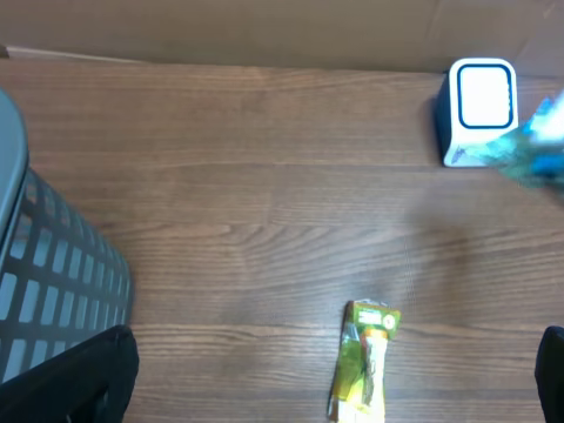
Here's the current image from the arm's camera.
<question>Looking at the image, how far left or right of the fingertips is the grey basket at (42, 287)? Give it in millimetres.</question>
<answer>left by 198mm</answer>
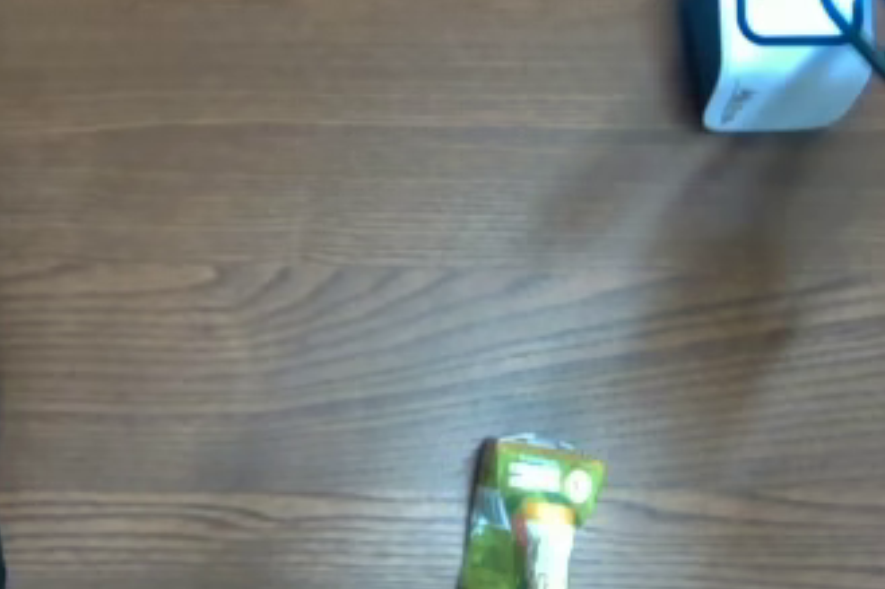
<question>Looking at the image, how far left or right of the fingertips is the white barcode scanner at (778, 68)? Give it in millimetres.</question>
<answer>right by 183mm</answer>
